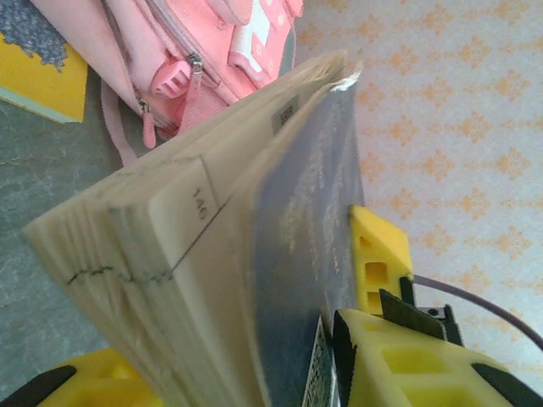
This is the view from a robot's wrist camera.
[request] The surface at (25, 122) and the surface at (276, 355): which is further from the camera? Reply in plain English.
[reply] Depth comparison of the surface at (25, 122) and the surface at (276, 355): the farther is the surface at (25, 122).
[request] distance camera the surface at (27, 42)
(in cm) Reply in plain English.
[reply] The depth of the surface at (27, 42) is 20.3 cm.
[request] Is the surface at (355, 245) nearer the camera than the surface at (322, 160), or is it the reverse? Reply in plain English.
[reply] Between the surface at (355, 245) and the surface at (322, 160), the one that comes first in depth is the surface at (322, 160).
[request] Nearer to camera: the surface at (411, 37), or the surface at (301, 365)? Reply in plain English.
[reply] Comparing the surface at (411, 37) and the surface at (301, 365), the smaller distance from the camera belongs to the surface at (301, 365).
